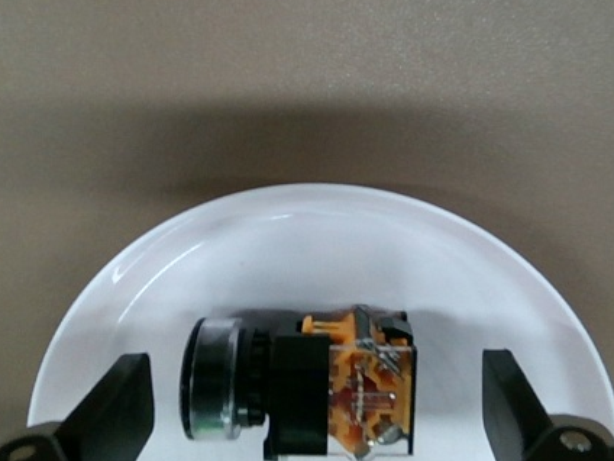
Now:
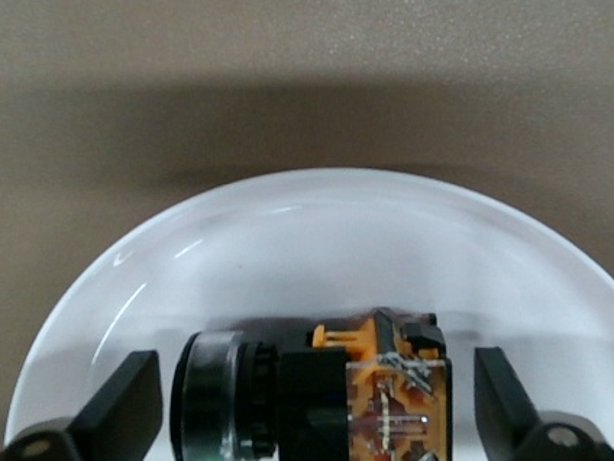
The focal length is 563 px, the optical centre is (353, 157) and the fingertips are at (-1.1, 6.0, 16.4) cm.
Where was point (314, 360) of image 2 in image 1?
[303, 343]
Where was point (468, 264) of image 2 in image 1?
[436, 271]
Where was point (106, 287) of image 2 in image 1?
[125, 278]
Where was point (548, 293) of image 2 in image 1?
[500, 298]
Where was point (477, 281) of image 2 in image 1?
[442, 286]
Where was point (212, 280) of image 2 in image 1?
[217, 274]
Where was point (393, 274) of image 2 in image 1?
[371, 275]
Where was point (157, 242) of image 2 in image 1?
[170, 241]
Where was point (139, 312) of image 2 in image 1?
[151, 300]
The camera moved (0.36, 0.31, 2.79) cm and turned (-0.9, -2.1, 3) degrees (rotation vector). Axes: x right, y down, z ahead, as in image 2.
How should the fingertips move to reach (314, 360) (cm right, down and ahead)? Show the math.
In image 1: (303, 343)
Lens distortion: small
Without the rotation = (303, 343) rotated by (0.9, 2.1, -3) degrees = (333, 335)
Parallax in y = 335 - 360 = -25 px
Pixels from centre = 335 - 157 = 178 px
Depth = (focal length * move down - pixels from centre * move ahead) / parallax = (563 * 0.31 - 178 * 2.79) / (-25) = (174.53 - 496.62) / (-25) = -322.09 / (-25) = 12.9 cm
Right of the camera = (x - centre x) * depth / focal length = (314 - 353) * 12.9 / 563 = -0.9 cm
Down from the camera = (y - centre y) * depth / focal length = (360 - 157) * 12.9 / 563 = 4.7 cm
Offset = (right, down, depth) - fingertips = (-0.9, 4.7, 12.9) - (-1.1, 6.0, 16.4) = (0.2, -1.3, -3.5) cm
Is that point where the fingertips would close? maybe
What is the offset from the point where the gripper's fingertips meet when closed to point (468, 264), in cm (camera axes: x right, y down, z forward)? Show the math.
In image 1: (436, 271)
Lens distortion: small
Without the rotation = (436, 271) rotated by (0.9, 2.1, -3) degrees = (463, 257)
Parallax in y = 257 - 264 = -7 px, too small to triangulate
Depth ~ 14.6 cm
Right of the camera = (x - centre x) * depth / focal length = (468 - 353) * 14.6 / 563 = 3.0 cm
Down from the camera = (y - centre y) * depth / focal length = (264 - 157) * 14.6 / 563 = 2.8 cm
Offset = (right, down, depth) - fingertips = (3.0, 2.8, 14.6) - (-1.1, 6.0, 16.4) = (4.1, -3.2, -1.8) cm
Is that point where the fingertips would close? no
